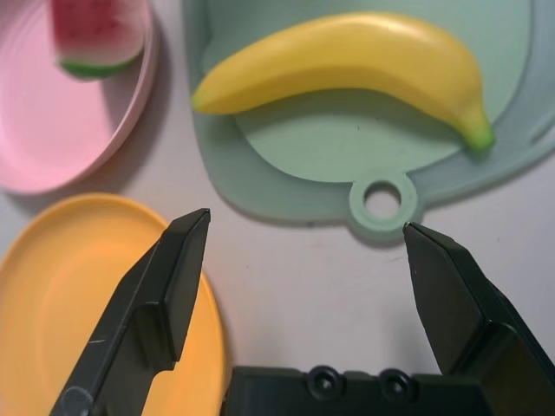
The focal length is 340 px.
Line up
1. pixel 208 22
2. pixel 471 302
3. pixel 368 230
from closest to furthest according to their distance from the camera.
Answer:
pixel 471 302 < pixel 368 230 < pixel 208 22

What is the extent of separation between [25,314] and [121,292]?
249 mm

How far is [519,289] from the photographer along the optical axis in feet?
0.546

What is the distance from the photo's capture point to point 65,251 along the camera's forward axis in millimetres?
259

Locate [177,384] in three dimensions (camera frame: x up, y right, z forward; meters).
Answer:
(-0.115, -0.066, 0.223)

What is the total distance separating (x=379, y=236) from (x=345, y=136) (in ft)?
0.204

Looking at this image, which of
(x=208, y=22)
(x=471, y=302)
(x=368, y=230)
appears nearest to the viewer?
(x=471, y=302)

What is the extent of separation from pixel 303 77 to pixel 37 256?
0.236 metres

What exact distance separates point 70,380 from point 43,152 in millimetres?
288

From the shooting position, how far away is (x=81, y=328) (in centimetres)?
25.0

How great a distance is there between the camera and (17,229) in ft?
0.959

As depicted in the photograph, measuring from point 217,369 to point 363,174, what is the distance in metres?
0.146

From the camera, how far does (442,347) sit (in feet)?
0.306

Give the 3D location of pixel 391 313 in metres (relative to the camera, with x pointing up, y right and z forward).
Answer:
(-0.056, 0.062, 0.186)

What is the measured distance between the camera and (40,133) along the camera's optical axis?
11.48 inches

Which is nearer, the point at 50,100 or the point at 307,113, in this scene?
the point at 307,113

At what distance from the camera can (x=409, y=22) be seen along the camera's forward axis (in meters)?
0.170

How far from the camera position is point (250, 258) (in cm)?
22.3

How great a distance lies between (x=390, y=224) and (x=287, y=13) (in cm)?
15.3

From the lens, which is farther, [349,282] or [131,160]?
[131,160]

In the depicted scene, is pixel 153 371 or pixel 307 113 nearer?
pixel 153 371

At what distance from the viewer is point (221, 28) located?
0.240 metres

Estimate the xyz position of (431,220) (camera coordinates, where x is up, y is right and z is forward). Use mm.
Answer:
(-6, 85, 188)
